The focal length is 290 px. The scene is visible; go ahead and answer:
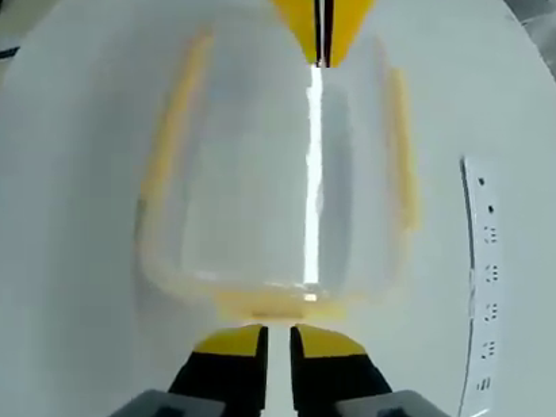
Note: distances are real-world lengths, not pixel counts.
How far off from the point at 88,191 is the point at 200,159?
0.10 meters

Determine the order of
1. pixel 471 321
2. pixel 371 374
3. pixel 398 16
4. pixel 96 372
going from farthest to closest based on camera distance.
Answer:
pixel 398 16 → pixel 471 321 → pixel 96 372 → pixel 371 374

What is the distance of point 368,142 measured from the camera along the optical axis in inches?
9.96

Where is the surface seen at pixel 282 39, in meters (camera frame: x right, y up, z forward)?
(0.004, 0.182, 0.271)

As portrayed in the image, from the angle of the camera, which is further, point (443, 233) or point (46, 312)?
point (443, 233)

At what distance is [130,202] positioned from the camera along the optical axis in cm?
20.0

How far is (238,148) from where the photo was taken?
0.23 metres

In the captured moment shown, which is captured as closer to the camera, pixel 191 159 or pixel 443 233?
pixel 191 159

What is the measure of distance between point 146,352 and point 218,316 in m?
0.06

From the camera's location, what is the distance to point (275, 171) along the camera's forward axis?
0.23 m

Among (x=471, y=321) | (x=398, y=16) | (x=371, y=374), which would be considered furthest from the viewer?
(x=398, y=16)

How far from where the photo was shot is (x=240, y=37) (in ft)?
0.86

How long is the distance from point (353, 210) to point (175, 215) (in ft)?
0.47

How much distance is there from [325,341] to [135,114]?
0.751 ft

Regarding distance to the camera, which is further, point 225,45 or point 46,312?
point 225,45

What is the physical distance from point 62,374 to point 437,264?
340 mm

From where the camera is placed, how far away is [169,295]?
0.19 meters

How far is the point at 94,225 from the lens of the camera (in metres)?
0.19

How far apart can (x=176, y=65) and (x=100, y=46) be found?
104 millimetres

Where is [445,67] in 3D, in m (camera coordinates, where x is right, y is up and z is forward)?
(0.241, 0.202, 0.322)

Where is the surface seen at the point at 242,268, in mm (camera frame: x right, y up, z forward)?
(-25, -44, 203)

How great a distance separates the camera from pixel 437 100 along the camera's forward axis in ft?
0.96

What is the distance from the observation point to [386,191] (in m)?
0.24
